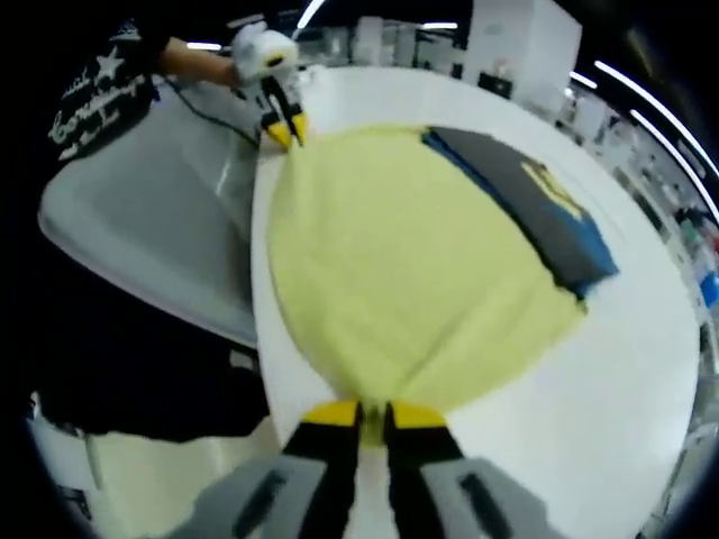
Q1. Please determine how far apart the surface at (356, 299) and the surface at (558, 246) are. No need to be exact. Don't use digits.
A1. Twenty-two centimetres

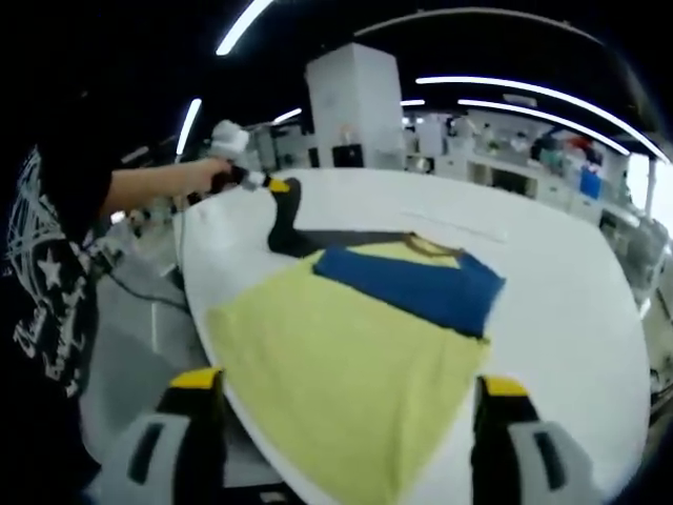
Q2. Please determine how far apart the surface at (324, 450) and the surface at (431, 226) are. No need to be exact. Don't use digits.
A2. Fifty-one centimetres

